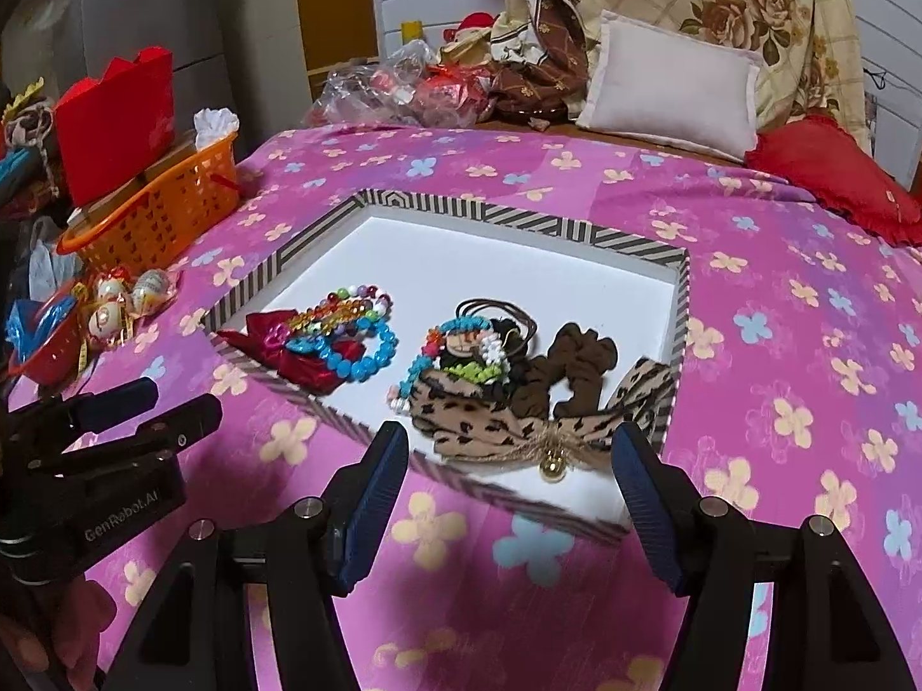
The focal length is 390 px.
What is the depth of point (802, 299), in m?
0.296
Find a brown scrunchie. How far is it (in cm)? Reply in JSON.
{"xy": [576, 355], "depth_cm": 21.8}
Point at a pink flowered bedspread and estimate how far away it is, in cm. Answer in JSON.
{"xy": [791, 344], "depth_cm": 25.6}
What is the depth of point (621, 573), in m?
0.156
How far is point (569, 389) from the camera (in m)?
0.233
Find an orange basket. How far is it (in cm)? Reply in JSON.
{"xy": [190, 195], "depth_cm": 39.3}
